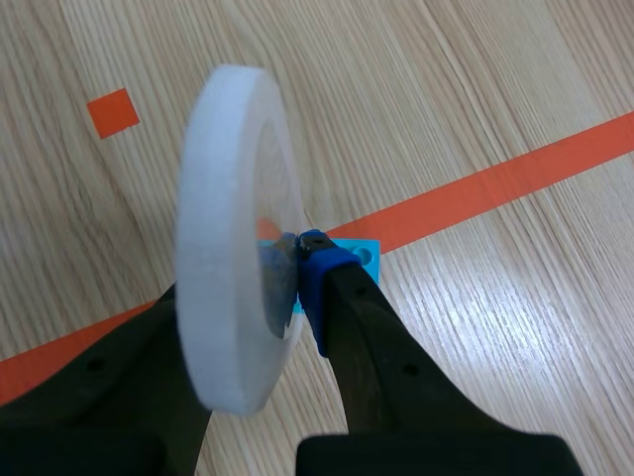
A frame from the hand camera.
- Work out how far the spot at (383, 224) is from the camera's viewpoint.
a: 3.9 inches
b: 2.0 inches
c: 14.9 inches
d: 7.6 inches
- d: 7.6 inches
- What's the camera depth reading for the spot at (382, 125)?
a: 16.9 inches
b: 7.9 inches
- b: 7.9 inches
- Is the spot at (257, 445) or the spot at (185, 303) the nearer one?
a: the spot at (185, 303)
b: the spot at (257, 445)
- a: the spot at (185, 303)
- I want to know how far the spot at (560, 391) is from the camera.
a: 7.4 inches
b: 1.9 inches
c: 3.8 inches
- a: 7.4 inches
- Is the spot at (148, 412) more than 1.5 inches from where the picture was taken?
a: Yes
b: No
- a: Yes
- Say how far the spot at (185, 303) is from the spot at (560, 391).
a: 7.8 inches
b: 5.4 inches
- a: 7.8 inches
